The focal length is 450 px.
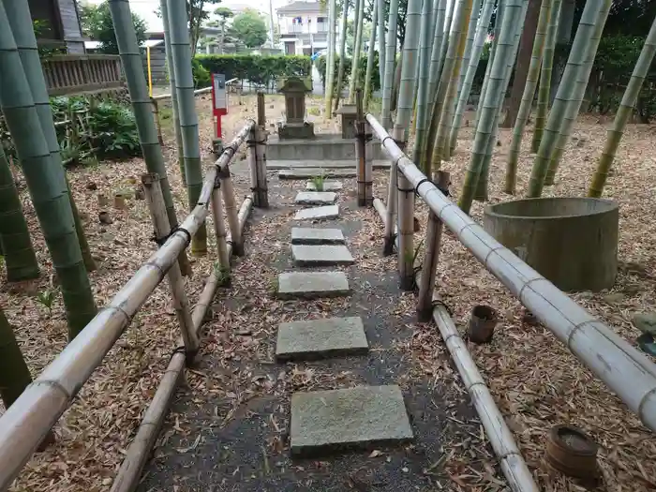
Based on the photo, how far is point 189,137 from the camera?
3.09 metres

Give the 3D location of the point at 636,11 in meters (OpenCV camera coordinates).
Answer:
(6.94, -5.27, 10.01)

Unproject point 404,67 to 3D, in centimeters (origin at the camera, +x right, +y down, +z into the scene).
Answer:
(59, -137, 341)

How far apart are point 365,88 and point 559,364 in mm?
9589

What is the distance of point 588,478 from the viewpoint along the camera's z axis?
5.16 ft

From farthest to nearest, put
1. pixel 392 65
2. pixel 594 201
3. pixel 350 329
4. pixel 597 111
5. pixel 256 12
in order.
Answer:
pixel 256 12, pixel 597 111, pixel 392 65, pixel 594 201, pixel 350 329

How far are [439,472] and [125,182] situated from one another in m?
5.20

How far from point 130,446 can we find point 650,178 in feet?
19.9

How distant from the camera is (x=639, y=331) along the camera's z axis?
95.7 inches

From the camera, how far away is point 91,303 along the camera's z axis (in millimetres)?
2191

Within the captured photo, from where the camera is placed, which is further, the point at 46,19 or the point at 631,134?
the point at 46,19

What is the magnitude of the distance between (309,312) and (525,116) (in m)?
3.64

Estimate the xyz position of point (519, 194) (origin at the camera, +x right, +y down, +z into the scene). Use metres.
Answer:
(2.12, -0.57, 4.93)

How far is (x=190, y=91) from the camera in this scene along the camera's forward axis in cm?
293

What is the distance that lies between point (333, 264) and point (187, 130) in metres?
1.43

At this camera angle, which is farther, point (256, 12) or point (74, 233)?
point (256, 12)

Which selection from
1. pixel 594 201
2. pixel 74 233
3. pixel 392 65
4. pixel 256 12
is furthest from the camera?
pixel 256 12

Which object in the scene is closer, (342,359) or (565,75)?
(342,359)

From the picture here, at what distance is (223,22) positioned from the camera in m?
28.3

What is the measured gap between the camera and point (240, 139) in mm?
3775

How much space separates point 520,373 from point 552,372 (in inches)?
5.9

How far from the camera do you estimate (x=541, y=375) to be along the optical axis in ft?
7.00

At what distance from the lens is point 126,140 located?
6.98 meters
